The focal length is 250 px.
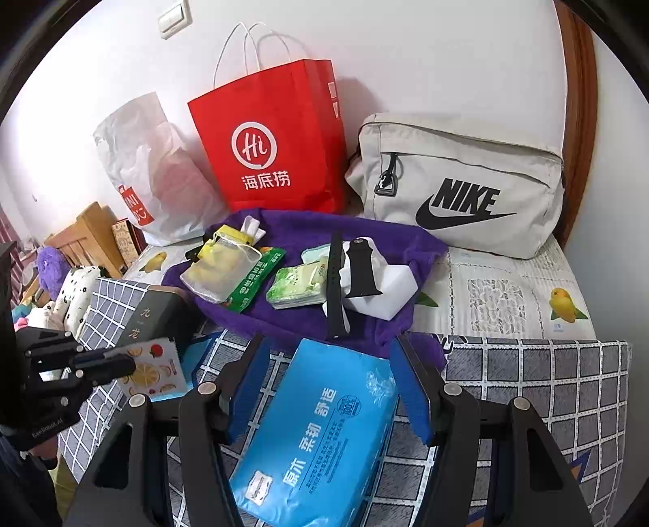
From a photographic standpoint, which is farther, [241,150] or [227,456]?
[241,150]

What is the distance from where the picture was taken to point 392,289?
0.741 ft

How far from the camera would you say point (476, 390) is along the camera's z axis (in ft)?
0.618

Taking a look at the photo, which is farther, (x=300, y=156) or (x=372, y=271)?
(x=300, y=156)

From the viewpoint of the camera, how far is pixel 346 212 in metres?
0.446

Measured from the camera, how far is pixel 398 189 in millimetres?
323

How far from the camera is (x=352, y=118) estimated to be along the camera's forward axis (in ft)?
1.304

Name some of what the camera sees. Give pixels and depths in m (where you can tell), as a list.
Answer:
- white plastic bag (149, 178): 0.338 m
- purple towel (389, 324): 0.230 m
- thin fruit-print packet (156, 367): 0.153 m
- blue tissue pack (320, 437): 0.145 m
- small green tissue pack (295, 285): 0.278 m
- yellow mesh pouch (221, 267)

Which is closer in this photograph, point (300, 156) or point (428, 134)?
point (428, 134)

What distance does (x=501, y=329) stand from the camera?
0.763 feet

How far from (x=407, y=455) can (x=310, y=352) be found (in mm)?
128

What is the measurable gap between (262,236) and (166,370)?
0.288m

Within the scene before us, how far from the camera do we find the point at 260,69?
1.127 ft

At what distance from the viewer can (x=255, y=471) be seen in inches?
5.19

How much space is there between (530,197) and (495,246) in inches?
3.69

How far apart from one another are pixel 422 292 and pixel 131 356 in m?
0.309

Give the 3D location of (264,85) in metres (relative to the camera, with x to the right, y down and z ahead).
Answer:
(-0.093, -0.271, 0.270)

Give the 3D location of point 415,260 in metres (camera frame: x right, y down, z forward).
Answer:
(0.100, -0.018, 0.281)
